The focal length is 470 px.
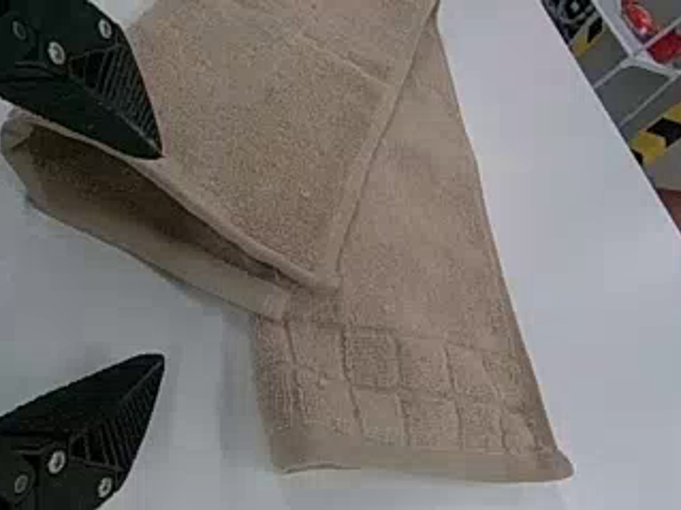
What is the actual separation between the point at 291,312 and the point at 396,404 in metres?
0.07

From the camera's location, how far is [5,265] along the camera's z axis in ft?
0.63

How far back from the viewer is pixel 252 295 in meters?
0.23

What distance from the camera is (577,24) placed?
2.35m

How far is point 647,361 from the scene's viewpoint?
33.5 centimetres

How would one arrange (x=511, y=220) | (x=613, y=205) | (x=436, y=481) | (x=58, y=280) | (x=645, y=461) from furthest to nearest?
(x=613, y=205) > (x=511, y=220) > (x=645, y=461) > (x=436, y=481) > (x=58, y=280)

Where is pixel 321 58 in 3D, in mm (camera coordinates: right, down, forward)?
(-14, -142, 334)

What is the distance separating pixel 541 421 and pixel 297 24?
1.027 ft

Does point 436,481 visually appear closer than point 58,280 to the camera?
No

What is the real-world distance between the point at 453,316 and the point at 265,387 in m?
0.12

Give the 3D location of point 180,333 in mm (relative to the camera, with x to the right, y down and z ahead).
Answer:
(-72, 36, 209)

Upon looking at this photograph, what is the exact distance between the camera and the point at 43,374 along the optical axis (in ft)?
0.59

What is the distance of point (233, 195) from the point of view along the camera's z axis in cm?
24.8

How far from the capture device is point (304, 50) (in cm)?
33.2

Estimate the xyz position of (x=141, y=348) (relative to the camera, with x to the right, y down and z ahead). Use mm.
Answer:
(-86, 41, 199)

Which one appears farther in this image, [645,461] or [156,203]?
[645,461]

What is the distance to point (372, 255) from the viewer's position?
27.0cm

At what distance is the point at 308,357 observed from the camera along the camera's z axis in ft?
0.72

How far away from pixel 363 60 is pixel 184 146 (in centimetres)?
16.6

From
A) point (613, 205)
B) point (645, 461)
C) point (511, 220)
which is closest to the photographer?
point (645, 461)

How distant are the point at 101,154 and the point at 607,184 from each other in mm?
426

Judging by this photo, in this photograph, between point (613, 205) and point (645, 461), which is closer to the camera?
point (645, 461)

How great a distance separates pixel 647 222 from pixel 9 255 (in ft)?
1.62
